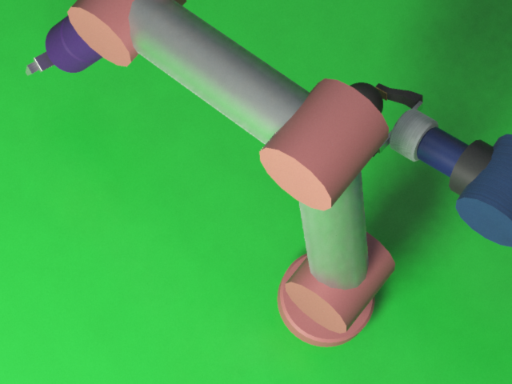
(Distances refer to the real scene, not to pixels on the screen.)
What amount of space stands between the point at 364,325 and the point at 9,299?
0.503 metres

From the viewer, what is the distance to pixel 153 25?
1.905m

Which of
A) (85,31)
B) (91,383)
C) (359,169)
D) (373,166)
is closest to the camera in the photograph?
(359,169)

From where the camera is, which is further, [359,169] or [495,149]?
[495,149]

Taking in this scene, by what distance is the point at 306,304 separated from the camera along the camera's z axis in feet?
6.898

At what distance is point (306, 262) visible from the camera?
82.19 inches

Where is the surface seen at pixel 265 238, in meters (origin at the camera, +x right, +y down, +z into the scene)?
(0.013, 0.068, 2.248)

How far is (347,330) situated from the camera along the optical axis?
85.96 inches

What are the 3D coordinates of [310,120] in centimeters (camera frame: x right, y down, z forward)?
(6.2, -8.1, 175.4)

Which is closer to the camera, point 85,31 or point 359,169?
point 359,169

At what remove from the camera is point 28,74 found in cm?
215.2

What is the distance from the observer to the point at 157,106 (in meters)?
2.292

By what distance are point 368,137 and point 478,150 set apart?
29.6 cm

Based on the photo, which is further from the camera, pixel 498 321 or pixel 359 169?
pixel 498 321

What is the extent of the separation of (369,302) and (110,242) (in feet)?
1.246

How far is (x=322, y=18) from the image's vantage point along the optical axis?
237.3 centimetres

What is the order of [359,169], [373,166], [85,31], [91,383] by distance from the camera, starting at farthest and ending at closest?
[373,166]
[91,383]
[85,31]
[359,169]

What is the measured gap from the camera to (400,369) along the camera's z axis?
2.212 m

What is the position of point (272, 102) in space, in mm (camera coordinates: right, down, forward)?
(19, -105, 1796)

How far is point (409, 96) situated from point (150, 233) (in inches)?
16.72

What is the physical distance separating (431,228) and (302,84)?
291mm

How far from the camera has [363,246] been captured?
198.6 centimetres

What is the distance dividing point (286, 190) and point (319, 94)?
12.3 centimetres
